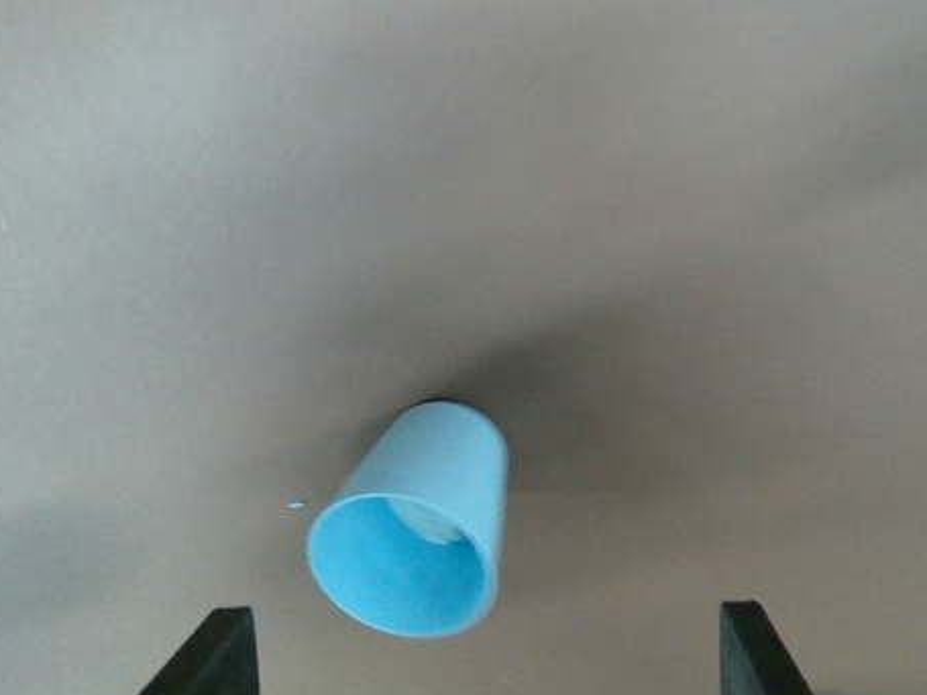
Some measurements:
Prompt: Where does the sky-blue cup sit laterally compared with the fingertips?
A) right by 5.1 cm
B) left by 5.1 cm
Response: B

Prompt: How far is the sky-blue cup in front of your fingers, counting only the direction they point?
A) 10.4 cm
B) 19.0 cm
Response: B

